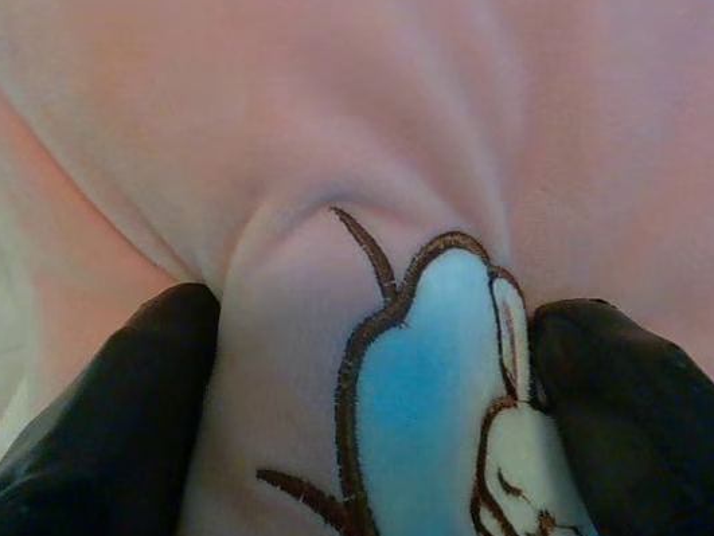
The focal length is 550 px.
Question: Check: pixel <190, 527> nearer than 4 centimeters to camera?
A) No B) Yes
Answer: A) No

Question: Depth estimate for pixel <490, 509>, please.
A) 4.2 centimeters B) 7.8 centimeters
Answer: B) 7.8 centimeters

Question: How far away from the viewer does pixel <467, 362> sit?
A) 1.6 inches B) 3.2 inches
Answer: B) 3.2 inches

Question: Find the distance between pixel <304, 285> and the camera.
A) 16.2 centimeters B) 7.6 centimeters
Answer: B) 7.6 centimeters

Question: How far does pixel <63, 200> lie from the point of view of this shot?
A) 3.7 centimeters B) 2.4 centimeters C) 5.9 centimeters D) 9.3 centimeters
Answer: D) 9.3 centimeters

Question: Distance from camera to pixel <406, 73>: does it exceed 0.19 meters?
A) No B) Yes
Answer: A) No

